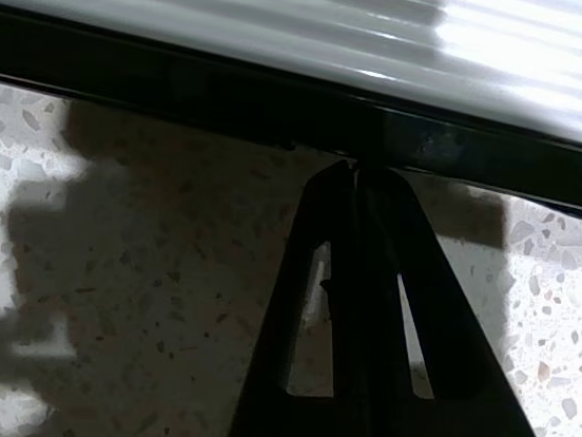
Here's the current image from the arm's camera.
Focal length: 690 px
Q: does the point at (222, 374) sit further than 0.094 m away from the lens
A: Yep.
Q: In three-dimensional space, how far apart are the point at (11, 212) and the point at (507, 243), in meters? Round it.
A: 0.12 m.
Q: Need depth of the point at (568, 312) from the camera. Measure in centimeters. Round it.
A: 18 cm.
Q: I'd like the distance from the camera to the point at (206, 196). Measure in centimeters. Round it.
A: 16 cm.
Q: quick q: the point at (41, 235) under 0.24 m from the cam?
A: Yep.
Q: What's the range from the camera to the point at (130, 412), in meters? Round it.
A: 0.17 m.
